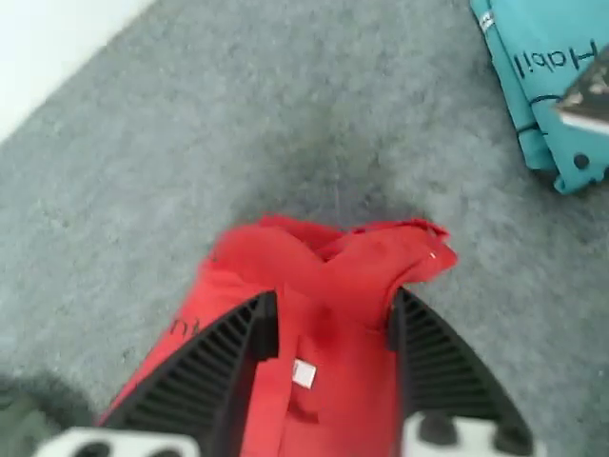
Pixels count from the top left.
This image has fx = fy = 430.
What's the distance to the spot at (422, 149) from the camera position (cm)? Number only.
28.4
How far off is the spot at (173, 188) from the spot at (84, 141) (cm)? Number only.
7.1
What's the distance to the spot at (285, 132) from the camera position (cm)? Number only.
28.8
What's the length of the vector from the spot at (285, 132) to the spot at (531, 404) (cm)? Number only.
23.6
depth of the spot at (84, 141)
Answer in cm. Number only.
29.9
